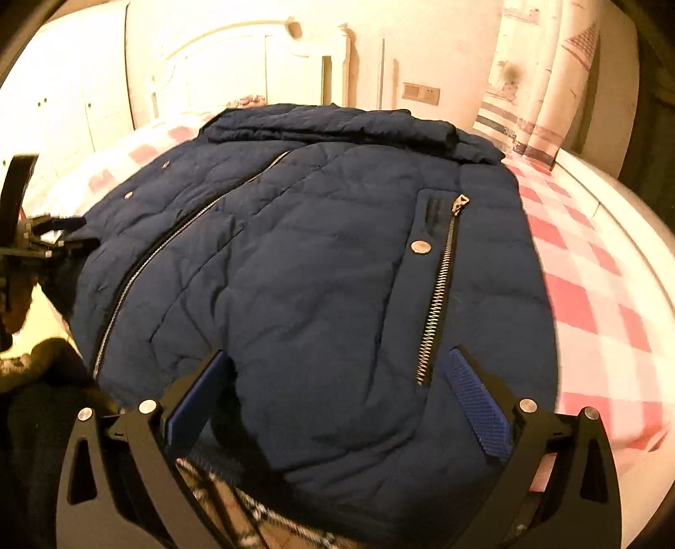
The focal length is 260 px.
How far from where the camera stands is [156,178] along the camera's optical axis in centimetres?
24.3

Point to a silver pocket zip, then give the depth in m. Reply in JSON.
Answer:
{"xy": [439, 292], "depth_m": 0.137}

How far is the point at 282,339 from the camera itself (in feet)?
0.36

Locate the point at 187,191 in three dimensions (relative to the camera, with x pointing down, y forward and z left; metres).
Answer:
(-0.084, 0.208, 0.145)

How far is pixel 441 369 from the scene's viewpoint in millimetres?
107

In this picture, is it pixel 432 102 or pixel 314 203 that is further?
pixel 432 102

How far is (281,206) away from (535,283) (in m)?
0.18

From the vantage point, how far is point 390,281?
0.14 metres

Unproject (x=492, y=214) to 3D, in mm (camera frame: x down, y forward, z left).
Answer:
(-56, 190, -131)

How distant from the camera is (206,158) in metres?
0.28

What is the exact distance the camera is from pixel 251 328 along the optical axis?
0.376 feet

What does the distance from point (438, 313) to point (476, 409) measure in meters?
0.06

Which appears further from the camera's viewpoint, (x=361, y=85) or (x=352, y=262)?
(x=361, y=85)

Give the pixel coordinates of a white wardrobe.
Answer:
(63, 110)

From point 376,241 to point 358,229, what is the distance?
15 mm

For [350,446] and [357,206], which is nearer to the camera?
[350,446]

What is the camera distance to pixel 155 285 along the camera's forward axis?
0.422 feet

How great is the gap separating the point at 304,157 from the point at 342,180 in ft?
0.24

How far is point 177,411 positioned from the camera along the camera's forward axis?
6.3 centimetres
